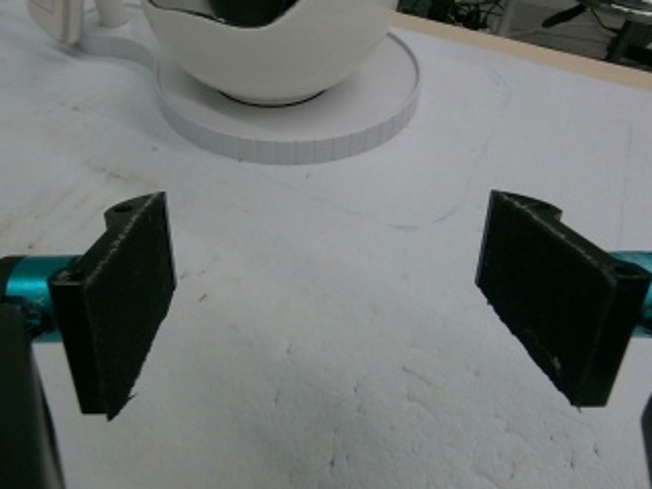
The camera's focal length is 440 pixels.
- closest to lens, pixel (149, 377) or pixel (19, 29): Pixel (149, 377)
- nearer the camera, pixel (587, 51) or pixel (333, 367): Pixel (333, 367)
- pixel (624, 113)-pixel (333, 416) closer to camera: Pixel (333, 416)
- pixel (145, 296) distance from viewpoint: 91 millimetres
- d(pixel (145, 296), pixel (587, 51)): 2072 millimetres
